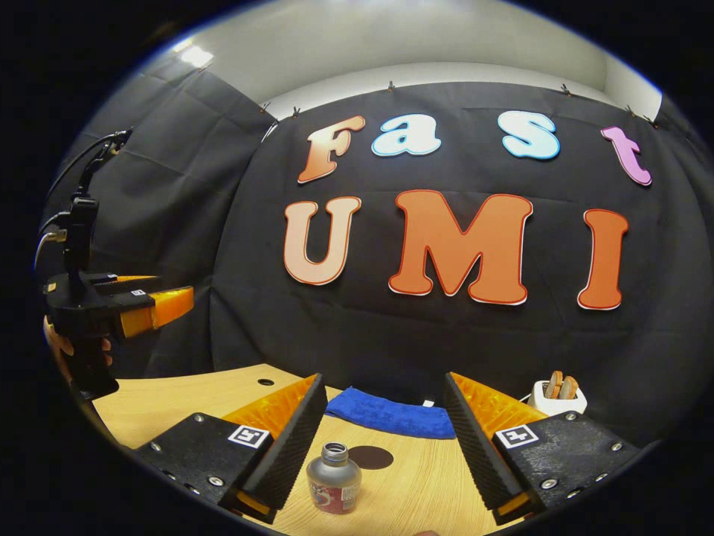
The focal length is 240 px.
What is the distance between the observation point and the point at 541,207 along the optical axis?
463mm

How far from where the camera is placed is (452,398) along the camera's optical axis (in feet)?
0.360

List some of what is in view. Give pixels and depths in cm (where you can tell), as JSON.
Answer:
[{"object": "folded blue cloth", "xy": [390, 414], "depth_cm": 47.4}, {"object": "pale wooden table", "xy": [426, 484]}, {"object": "dark round coaster", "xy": [370, 457]}, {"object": "small clear uncapped water bottle", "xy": [334, 478]}, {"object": "white toaster", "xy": [560, 396], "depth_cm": 28.4}]

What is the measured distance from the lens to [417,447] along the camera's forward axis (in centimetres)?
36.1

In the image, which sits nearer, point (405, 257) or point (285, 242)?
point (405, 257)

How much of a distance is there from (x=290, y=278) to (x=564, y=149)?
3.399 ft

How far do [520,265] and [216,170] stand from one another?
1.196 m

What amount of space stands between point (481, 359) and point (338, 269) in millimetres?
480

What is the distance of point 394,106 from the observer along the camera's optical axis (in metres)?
0.776

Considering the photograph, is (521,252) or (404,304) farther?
(404,304)

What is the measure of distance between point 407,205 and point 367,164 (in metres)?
0.252

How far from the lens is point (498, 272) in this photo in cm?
48.7

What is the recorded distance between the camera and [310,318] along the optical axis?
0.718m

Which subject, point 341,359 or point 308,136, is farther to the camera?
point 308,136

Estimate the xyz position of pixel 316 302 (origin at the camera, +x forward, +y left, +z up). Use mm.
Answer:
(714, 125, -118)

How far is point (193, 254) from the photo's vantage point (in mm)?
774

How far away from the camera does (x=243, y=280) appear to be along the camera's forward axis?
2.738 feet

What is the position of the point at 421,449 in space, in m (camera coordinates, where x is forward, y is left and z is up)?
(0.351, -0.120, -0.435)
